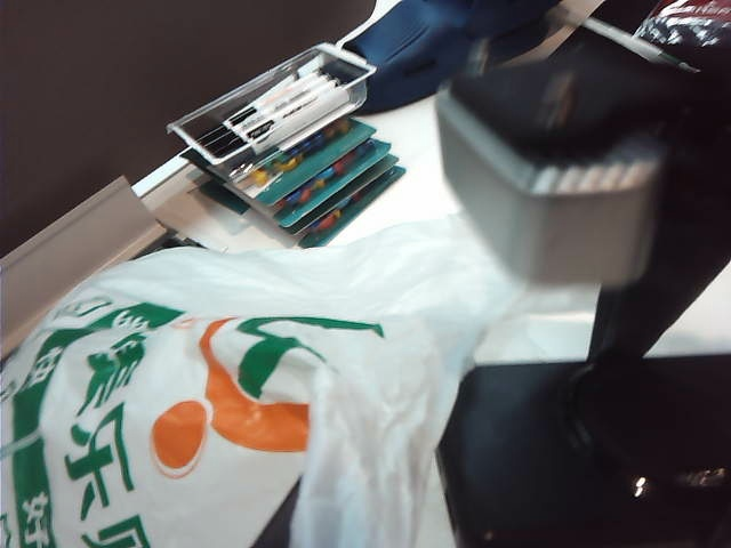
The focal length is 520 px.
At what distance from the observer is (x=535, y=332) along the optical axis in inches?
13.57

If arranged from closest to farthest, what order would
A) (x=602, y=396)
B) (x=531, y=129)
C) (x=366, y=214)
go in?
(x=531, y=129) < (x=602, y=396) < (x=366, y=214)

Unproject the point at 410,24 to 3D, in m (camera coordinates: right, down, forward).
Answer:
(0.038, -0.269, 0.559)

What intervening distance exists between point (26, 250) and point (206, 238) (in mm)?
146

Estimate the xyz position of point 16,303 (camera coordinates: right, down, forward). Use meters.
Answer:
(-0.312, 0.024, 0.454)

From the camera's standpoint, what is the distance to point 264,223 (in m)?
0.487

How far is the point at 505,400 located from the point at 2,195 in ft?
1.520

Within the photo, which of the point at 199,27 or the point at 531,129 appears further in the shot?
the point at 199,27

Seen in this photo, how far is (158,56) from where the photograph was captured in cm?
49.8

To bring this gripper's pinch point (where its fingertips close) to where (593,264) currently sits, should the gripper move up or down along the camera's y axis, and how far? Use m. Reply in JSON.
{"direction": "up", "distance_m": 0.040}

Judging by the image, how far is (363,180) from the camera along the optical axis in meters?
0.474

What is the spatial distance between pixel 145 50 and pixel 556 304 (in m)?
0.430

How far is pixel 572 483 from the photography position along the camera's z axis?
147 millimetres

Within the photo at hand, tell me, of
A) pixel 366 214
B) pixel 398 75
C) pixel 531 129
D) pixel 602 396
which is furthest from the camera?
pixel 398 75

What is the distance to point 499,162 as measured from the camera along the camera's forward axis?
96 millimetres

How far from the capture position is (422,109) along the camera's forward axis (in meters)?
0.562

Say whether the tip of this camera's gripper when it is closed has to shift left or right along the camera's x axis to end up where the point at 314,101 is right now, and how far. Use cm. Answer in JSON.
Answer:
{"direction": "left", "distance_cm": 4.6}

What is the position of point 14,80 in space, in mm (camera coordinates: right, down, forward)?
(-291, -157, 417)

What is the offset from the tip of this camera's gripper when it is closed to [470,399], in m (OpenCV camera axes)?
(0.041, 0.004, 0.080)

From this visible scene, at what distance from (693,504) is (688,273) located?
7.3 centimetres

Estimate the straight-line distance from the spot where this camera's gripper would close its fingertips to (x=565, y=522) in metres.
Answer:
0.078

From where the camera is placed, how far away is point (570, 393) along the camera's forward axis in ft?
0.563

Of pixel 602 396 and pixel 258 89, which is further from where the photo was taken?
pixel 258 89

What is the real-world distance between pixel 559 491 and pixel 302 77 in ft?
1.503

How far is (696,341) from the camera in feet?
1.043

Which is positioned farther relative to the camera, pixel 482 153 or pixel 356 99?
pixel 356 99

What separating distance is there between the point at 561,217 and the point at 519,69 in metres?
0.046
